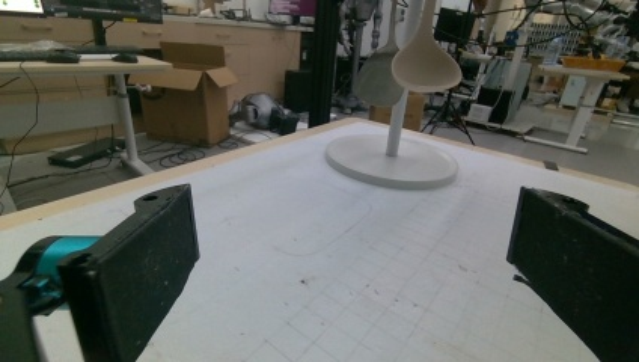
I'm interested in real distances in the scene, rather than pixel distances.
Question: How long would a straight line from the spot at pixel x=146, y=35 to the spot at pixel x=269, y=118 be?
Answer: 1.01 m

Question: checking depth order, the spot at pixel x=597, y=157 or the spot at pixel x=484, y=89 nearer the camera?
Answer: the spot at pixel x=597, y=157

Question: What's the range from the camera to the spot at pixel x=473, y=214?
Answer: 0.39 m

